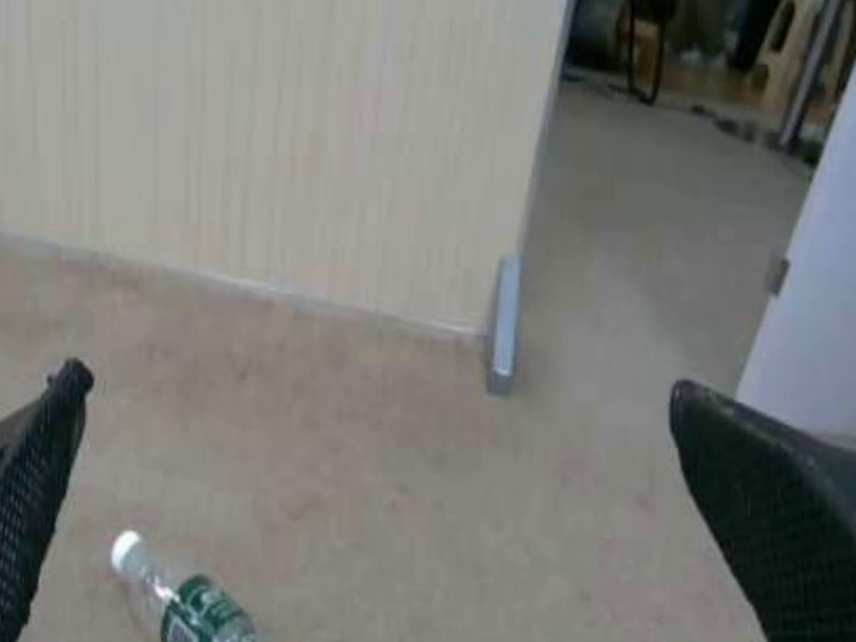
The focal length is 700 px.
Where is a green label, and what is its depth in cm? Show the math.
Location: (203, 608)
Edges: (168, 607), (212, 636)
Span in the image = sqrt((212 - 168)^2 + (636 - 607)^2) = 53 px
True span: about 4.4 cm
Depth = focal length * true span / span in the image = 700 * 4.4 / 53 = 58.1 cm
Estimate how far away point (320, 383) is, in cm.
96.3
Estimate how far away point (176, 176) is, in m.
1.076
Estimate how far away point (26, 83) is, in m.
1.041
